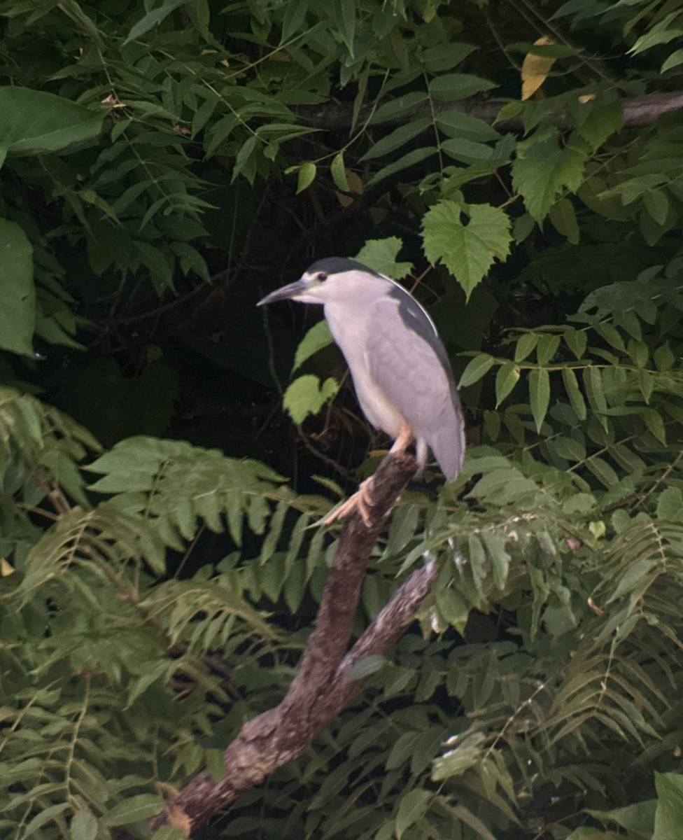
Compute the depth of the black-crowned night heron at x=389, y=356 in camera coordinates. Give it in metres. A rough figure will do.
Maybe 3.16 m.

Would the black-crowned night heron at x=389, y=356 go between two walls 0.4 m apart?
Yes

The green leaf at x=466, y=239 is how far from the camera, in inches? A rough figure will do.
About 133 in.

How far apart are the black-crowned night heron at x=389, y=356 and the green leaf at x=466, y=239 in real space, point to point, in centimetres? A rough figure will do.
Best guess: 37 cm.

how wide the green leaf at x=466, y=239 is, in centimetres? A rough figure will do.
I'd say 15 cm.

